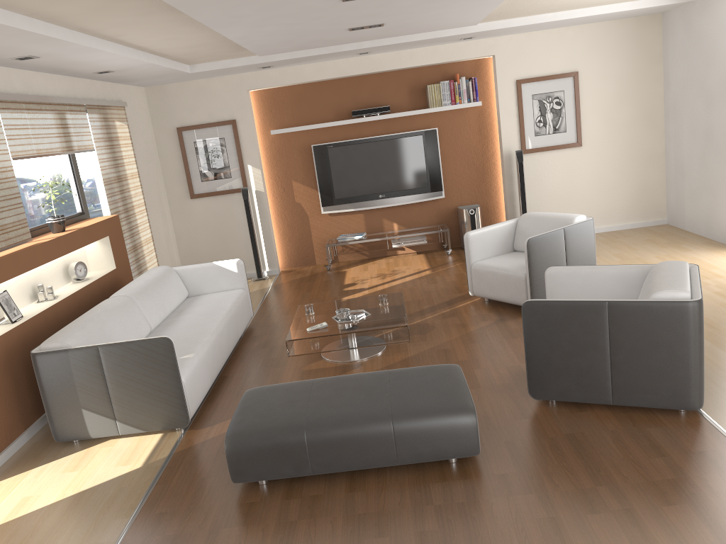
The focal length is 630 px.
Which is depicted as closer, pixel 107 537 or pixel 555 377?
pixel 107 537

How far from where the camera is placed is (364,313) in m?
4.90

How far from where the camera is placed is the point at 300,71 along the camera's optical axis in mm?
7546

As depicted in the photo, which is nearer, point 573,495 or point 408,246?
point 573,495

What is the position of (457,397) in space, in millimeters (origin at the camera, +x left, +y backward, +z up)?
(-483, -3211, -639)

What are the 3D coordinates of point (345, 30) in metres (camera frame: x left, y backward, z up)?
(0.15, -5.27, 2.02)

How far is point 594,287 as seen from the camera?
406 cm

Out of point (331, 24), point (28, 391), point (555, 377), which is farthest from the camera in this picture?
point (331, 24)

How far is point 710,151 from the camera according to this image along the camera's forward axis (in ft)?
21.9

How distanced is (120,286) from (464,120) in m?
4.54

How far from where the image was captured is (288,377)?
15.3ft

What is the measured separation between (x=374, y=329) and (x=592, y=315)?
1630mm

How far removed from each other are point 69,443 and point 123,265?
238 cm

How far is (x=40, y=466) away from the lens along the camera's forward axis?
382 cm

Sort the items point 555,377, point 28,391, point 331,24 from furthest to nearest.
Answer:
point 331,24 → point 28,391 → point 555,377

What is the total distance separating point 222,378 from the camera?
190 inches

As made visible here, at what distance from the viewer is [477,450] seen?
3.14m

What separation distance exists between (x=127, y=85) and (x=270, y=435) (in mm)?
5389

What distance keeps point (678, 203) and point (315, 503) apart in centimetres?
633

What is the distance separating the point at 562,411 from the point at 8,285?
3.97m

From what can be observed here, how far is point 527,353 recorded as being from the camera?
3.64 metres

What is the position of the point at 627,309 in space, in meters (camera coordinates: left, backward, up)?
(-1.40, -3.32, -0.20)

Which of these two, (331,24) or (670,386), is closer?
(670,386)
